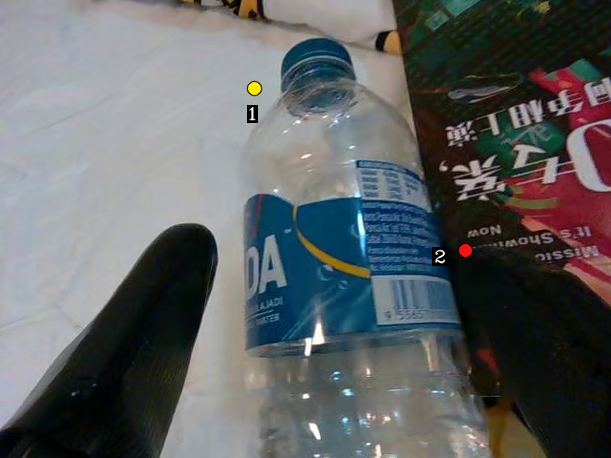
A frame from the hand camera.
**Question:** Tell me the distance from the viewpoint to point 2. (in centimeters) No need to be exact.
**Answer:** Roughly 11 cm

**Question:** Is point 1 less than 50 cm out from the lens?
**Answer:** Yes

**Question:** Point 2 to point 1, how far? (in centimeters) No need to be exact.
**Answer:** Roughly 16 cm

